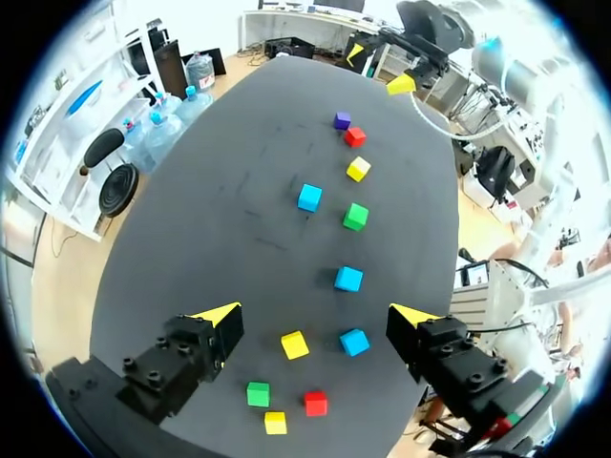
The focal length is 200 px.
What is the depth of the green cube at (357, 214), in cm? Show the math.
Actual size ≈ 3.9 cm
Endpoints: (351, 228), (361, 206)
Size in pixels = √((361 - 351)² + (228 - 206)²) = 24 px
Distance from the camera = focal length × actual size / size in pixels = 200 × 3.9 / 24 = 32.5 cm
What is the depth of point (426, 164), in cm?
43.4
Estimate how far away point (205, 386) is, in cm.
21.3
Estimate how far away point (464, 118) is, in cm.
186.4
